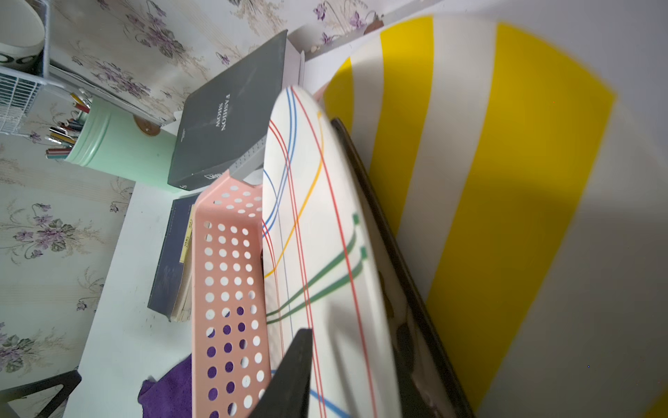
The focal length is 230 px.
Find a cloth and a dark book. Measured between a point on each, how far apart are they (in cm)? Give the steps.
Cloth: pixel (165, 396), depth ≈ 31.7 cm
Dark book: pixel (170, 292), depth ≈ 38.2 cm
Difference across the image ≈ 11.7 cm
Depth difference = 38.2 - 31.7 = 6.5 cm
Distance = √(difference across the image² + depth difference²) = √(11.7² + 6.5²) = 13.4 cm
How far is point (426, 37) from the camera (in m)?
0.100
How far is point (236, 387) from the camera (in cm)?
21.4
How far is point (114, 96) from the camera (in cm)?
60.4
